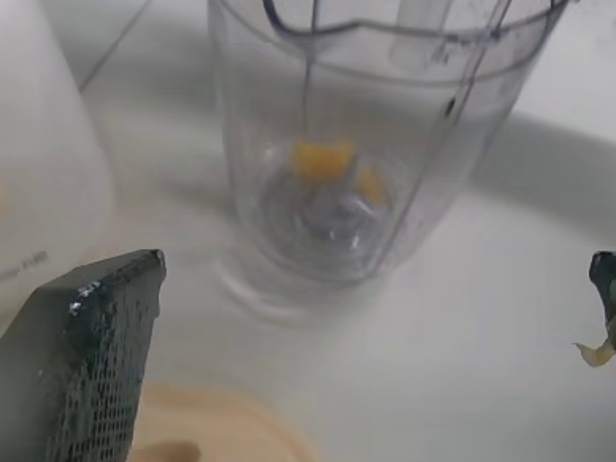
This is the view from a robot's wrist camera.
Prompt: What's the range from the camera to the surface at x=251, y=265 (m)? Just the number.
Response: 0.323

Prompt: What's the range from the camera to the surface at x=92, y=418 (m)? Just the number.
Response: 0.070

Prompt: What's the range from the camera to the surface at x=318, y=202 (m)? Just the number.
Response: 0.261

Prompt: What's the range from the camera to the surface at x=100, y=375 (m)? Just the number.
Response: 0.072

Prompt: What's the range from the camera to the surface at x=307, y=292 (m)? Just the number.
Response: 0.318

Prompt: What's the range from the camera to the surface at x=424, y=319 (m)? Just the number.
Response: 0.314

